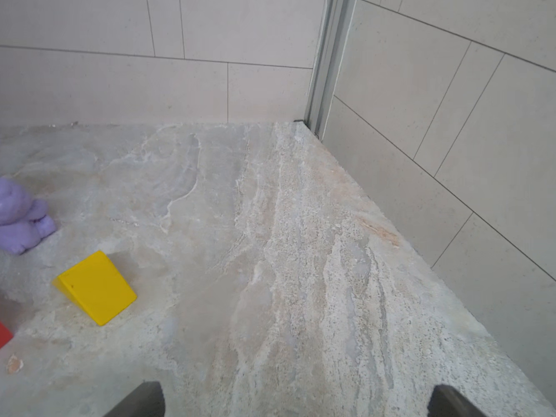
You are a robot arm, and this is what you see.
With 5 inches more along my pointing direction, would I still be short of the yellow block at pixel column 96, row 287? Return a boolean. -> False
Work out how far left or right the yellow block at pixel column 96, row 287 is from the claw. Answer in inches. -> 5.8 inches left
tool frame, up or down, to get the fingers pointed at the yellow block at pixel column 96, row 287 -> Down
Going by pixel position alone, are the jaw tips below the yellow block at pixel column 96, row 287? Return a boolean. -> True
